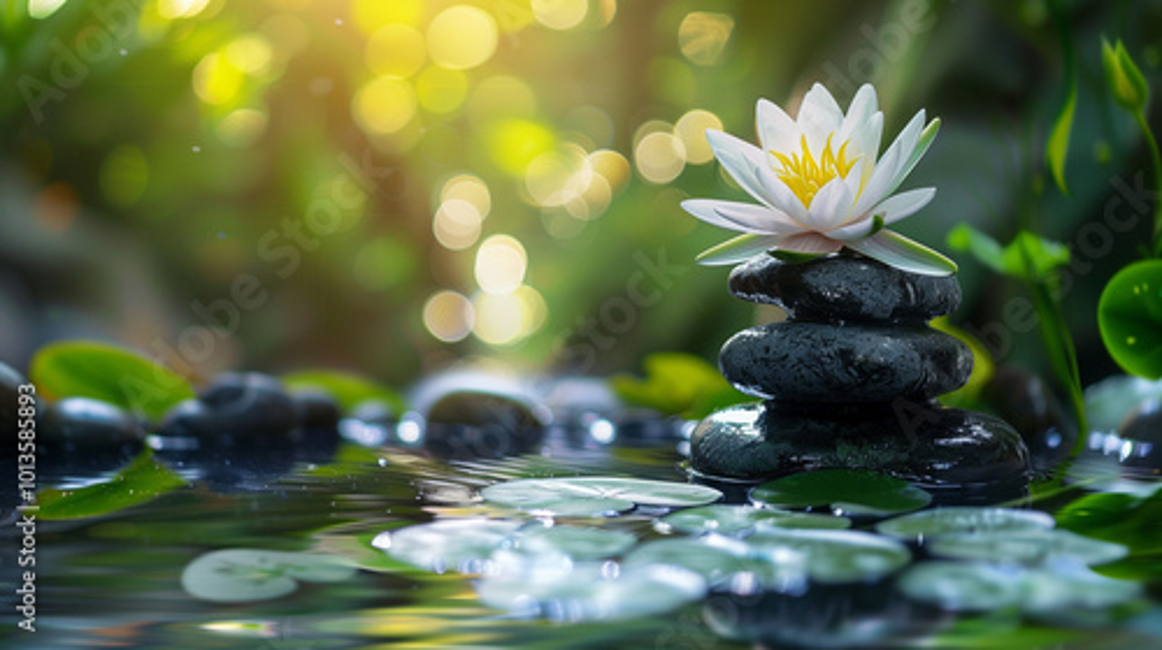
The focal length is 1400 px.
distance camera the top flat stone at pixel (x=844, y=289)
Roughly is fine. -> about 612 millimeters
Tell me if the bottom wide stone at pixel (x=861, y=444) is beyond 480 millimeters from the camera. Reply YES or NO. -> YES
Point (x=212, y=428) and the green leaf near water at pixel (x=842, y=493): which one is nearer to the camera? -> the green leaf near water at pixel (x=842, y=493)
Between the white water lily flower at pixel (x=821, y=186) and point (x=1149, y=419), which is nearer the lens? -> the white water lily flower at pixel (x=821, y=186)
